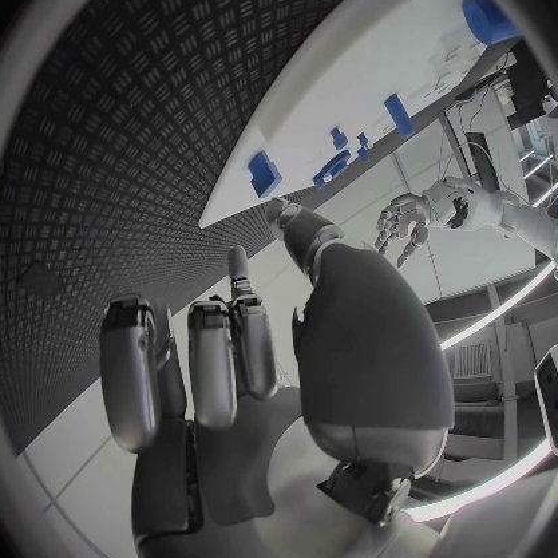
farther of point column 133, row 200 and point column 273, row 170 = Point column 273, row 170.
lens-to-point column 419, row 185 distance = 1125 mm.
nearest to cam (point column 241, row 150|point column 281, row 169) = Point column 241, row 150.
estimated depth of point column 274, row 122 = 89 mm.
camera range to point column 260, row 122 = 91 mm.
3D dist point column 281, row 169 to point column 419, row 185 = 1570 mm.
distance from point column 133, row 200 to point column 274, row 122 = 87 mm.
